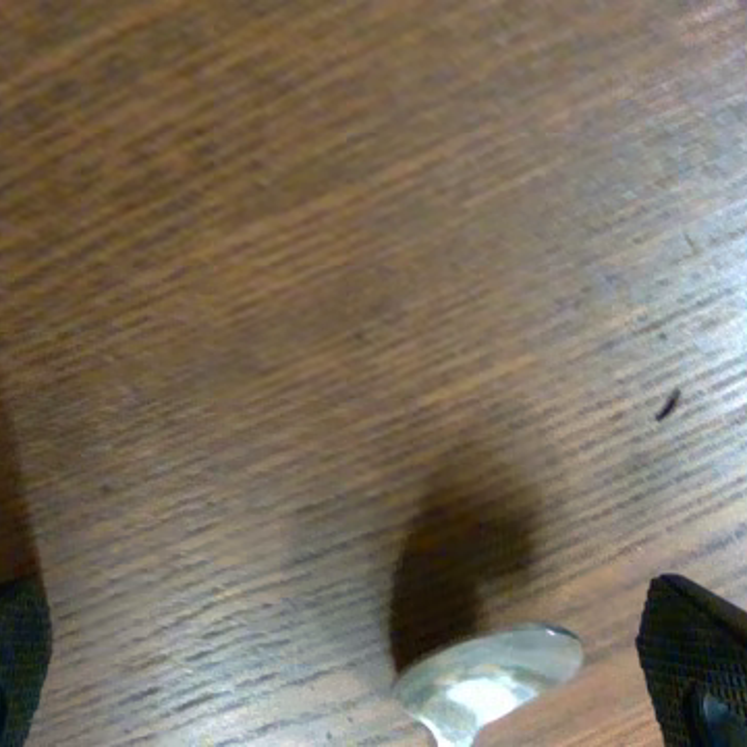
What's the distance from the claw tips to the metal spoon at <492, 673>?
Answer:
roughly 2.9 cm
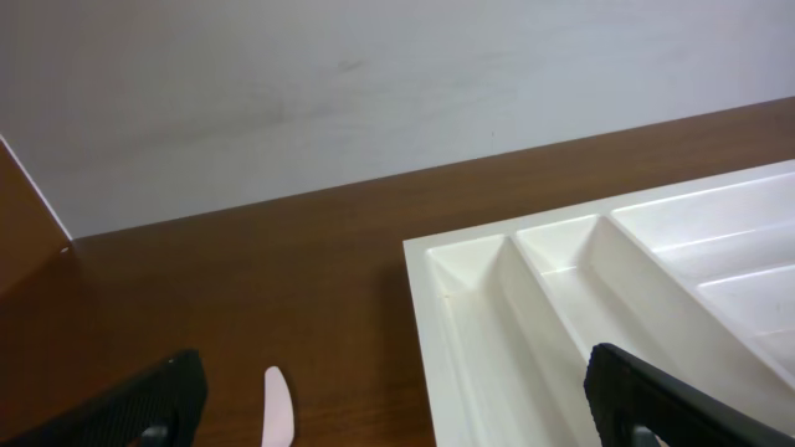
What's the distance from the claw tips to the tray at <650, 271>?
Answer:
roughly 25.9 cm
